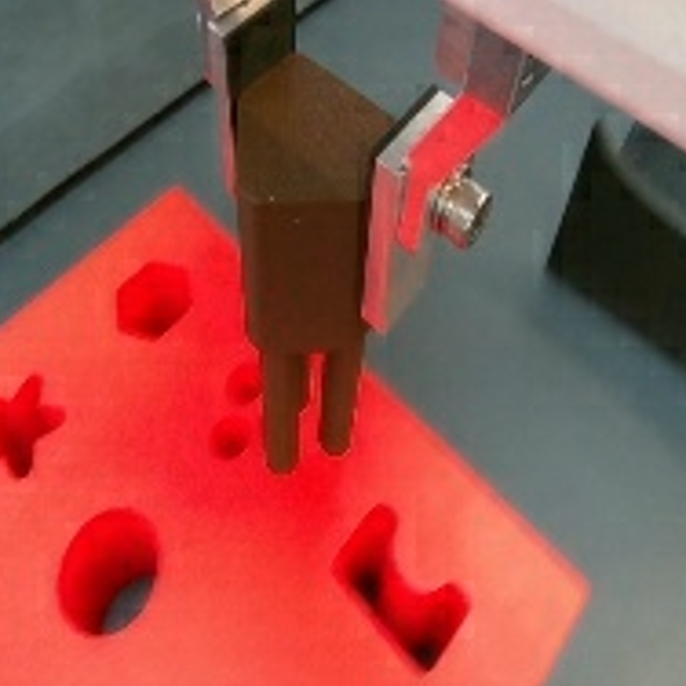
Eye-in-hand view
Query: Compared with the spot at pixel (662, 155), is the spot at pixel (370, 439) closer to the camera? Answer yes or no.
Result: Yes
Query: Can you tell how far the spot at pixel (622, 133) is from the camera? In centimeters, please. Number only.
Result: 40.0
Query: Camera distance of the spot at pixel (498, 52)? In centimeters, please. Number only.
Result: 9.5
Query: checking depth order, the spot at pixel (388, 344) or the spot at pixel (82, 286) nearer the camera?
Result: spot at pixel (82, 286)
Query: Please report the distance between the lens and the spot at pixel (268, 388). In centimeters, please. Number only.
Result: 16.8
Query: Any idea how far the spot at pixel (82, 286) is from the spot at pixel (622, 133)? In centimeters, please. Number only.
Result: 35.1
Query: Can you estimate how far the spot at pixel (388, 344) is from the spot at pixel (370, 439)? In centimeters, please. Number only.
Result: 9.1
